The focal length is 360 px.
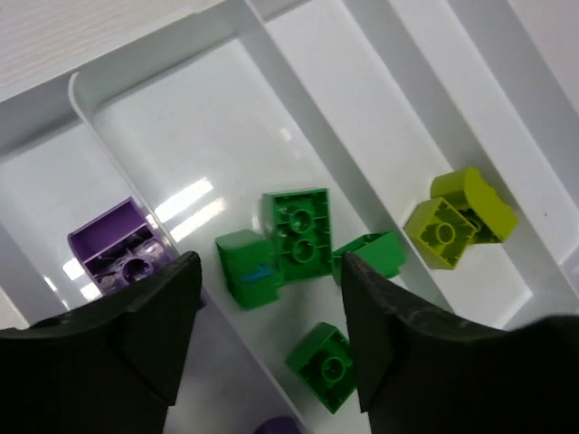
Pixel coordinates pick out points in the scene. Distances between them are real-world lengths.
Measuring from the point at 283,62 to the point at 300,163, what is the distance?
57 mm

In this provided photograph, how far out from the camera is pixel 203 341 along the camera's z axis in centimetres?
19.3

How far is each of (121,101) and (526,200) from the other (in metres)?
0.282

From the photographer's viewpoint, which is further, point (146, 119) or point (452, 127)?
point (452, 127)

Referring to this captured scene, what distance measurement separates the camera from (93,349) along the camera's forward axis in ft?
0.226

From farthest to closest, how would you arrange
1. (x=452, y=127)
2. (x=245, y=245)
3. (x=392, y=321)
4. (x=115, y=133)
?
(x=452, y=127) > (x=115, y=133) > (x=245, y=245) > (x=392, y=321)

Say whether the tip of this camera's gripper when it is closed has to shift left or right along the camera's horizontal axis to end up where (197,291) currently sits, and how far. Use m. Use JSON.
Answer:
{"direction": "left", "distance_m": 0.030}

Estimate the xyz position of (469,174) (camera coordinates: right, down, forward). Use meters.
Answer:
(0.112, -0.027, 0.212)

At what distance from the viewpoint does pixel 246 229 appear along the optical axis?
0.666ft

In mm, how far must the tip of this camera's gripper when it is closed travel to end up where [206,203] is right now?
67

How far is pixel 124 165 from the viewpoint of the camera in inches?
7.42

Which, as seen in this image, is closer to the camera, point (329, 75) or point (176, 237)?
point (176, 237)

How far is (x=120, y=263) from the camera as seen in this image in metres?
0.152

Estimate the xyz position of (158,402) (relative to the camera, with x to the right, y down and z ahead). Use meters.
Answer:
(-0.037, 0.054, 0.105)

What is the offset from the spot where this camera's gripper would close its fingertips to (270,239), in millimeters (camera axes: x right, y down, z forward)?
(-1, -7, 40)

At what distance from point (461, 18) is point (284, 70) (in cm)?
16.0

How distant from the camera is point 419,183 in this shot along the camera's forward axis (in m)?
0.238

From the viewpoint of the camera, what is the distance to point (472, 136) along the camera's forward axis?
21.8 cm

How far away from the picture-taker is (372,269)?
0.395 feet

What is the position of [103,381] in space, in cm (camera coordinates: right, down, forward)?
(-3.7, 3.3, 7.3)

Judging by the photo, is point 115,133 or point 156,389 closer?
point 156,389

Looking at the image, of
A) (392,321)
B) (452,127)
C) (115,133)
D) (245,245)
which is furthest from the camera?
(452,127)

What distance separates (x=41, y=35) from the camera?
18.8 centimetres

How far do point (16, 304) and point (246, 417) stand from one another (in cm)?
12.6

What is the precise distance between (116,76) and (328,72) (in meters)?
0.127

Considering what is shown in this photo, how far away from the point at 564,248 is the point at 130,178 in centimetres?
30.8

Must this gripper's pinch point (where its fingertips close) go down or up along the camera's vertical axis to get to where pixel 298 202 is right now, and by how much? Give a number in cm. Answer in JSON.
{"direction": "up", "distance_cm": 2.6}
